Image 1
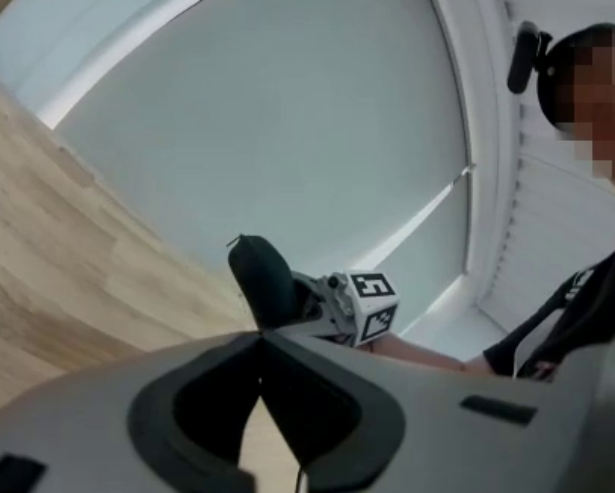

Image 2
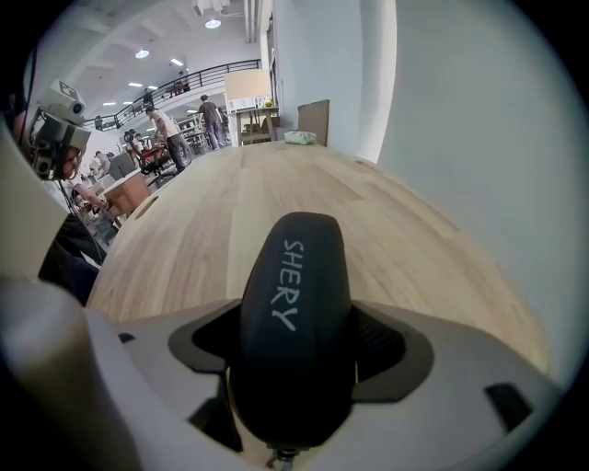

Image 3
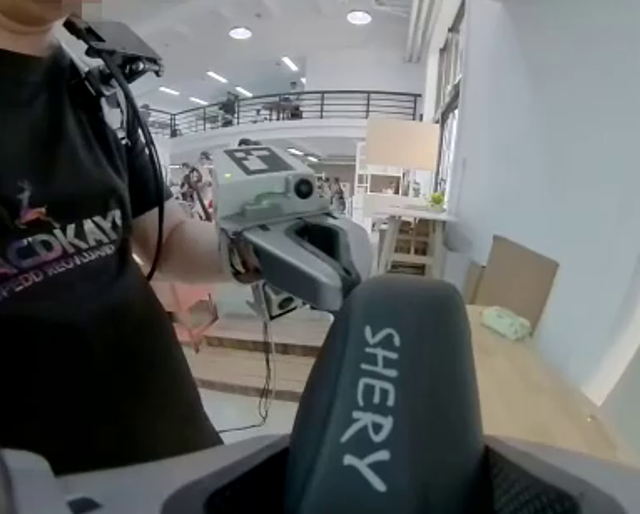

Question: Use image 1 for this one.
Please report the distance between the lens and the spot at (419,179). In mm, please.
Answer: ~1458 mm

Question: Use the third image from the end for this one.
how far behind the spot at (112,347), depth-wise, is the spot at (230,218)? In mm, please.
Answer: ~688 mm

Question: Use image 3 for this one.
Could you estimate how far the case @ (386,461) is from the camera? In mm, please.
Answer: ~55 mm

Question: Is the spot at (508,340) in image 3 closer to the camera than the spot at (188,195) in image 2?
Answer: no

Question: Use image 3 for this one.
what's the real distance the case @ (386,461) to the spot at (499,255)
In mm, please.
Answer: ~1406 mm

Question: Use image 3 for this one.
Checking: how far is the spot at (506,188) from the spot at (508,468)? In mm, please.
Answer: ~1496 mm

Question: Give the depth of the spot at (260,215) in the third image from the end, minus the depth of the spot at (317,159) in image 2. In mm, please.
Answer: 564 mm

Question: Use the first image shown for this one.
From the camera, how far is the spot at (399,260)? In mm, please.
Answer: ~1852 mm

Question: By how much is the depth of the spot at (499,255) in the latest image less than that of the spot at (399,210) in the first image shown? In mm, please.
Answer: 398 mm

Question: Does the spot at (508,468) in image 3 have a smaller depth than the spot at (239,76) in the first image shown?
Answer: yes

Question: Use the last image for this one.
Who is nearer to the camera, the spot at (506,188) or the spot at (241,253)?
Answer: the spot at (241,253)

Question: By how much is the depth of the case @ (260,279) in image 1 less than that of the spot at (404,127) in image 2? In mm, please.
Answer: 128 mm

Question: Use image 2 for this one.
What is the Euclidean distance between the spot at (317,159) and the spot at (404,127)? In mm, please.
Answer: ~384 mm

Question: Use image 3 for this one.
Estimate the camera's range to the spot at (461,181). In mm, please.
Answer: ~1948 mm

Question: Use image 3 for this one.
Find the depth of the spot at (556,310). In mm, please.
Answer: ~616 mm

